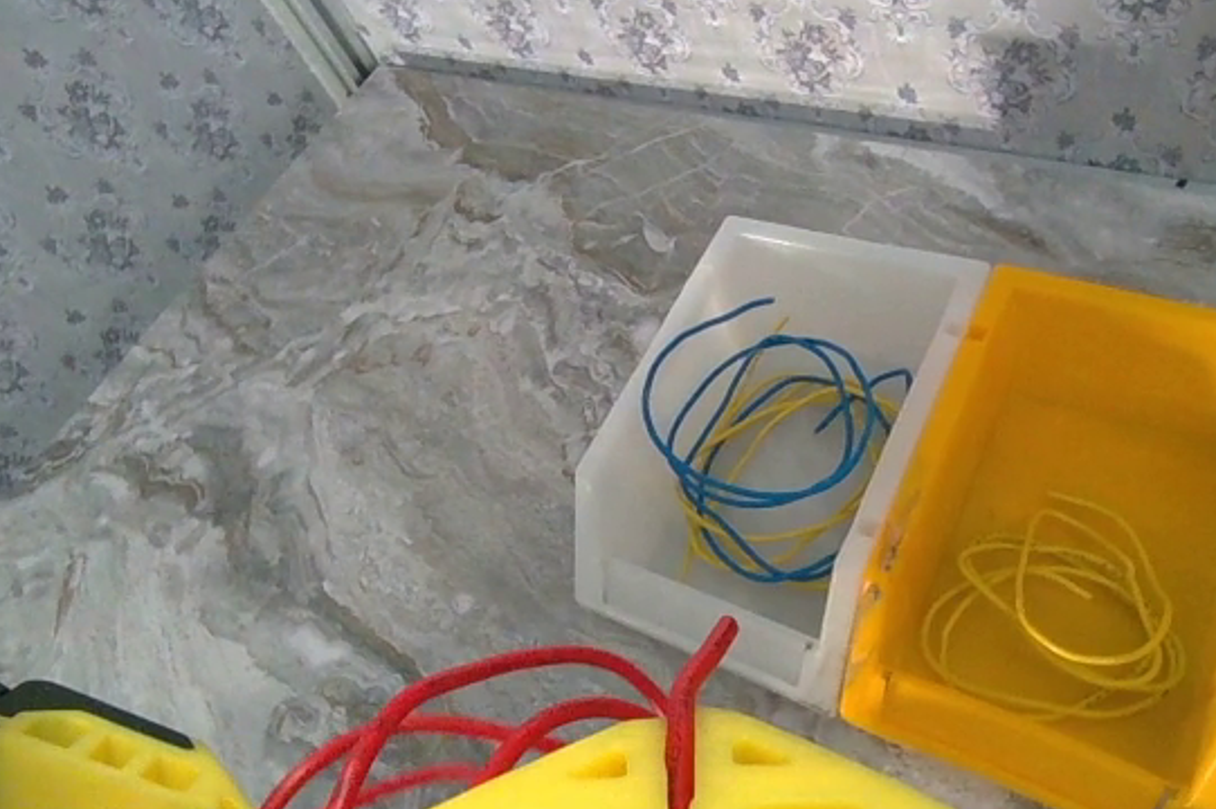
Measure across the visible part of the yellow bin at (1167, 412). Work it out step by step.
Real size ≈ 18.3 cm
Opposite edges: (1044, 801), (1143, 296)
Size in pixels = √((1143 − 1044)² + (801 − 296)²) = 515 px
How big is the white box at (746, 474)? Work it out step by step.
Real size ≈ 18.3 cm
Opposite edges: (685, 649), (830, 238)
Size in pixels = √((830 − 685)² + (649 − 238)²) = 436 px
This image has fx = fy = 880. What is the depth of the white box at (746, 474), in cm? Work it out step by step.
Depth = focal length × real size / size in pixels = 880 × 18.3 / 436 = 36.9 cm
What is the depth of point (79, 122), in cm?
60.0
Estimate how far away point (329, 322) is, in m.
0.565
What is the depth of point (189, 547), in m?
0.500
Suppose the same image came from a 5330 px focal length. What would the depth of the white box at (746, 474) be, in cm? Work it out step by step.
Depth = focal length × real size / size in pixels = 5330 × 18.3 / 436 = 223.7 cm
